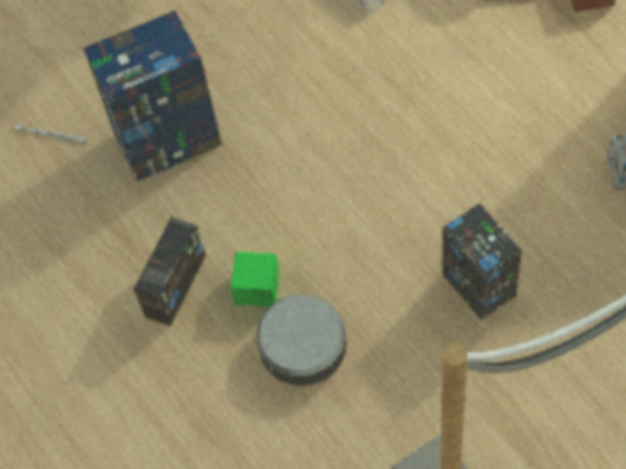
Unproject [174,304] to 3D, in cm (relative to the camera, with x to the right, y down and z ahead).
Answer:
(-13.4, 6.8, 145.9)

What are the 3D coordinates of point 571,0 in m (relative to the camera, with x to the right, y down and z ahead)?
(0.282, -0.255, 1.614)

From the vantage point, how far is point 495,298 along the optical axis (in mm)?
1426

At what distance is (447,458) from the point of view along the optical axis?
1.242 meters

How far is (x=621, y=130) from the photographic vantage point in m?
1.540

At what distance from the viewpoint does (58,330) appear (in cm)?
147.8

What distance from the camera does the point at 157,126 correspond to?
148.5 centimetres

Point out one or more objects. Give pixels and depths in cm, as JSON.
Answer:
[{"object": "cube", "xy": [254, 279], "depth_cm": 144.4}, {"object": "box", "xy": [479, 262], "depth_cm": 136.9}]

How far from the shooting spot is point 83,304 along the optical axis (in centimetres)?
149.0

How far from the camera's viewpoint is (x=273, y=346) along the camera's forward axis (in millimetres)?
1415

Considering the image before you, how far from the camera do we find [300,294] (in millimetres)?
1442
